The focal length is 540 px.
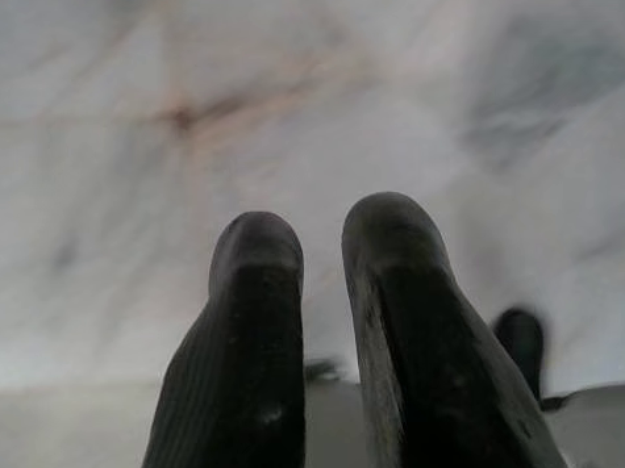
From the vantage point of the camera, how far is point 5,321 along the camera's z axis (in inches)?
24.28

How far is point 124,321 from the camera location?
628mm

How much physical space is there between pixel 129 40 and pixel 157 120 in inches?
4.31

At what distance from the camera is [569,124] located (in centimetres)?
72.0

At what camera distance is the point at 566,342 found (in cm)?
68.1

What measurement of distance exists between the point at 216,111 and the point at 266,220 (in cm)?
56.7

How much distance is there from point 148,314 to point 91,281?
78 millimetres

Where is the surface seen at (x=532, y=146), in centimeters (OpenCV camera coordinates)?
(28.3, -11.3, 69.1)

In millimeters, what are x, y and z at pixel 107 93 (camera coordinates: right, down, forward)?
(-249, -170, 627)

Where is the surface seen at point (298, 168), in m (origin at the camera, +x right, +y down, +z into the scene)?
(-0.017, -0.079, 0.643)

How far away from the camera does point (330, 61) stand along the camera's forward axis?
649mm

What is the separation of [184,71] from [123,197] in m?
0.170

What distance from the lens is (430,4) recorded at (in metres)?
0.698

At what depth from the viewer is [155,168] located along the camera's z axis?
627 mm

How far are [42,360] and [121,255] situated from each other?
0.513ft

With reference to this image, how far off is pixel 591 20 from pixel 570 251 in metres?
0.367

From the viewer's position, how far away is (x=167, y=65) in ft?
2.066

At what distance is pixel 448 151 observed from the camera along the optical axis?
2.173 feet
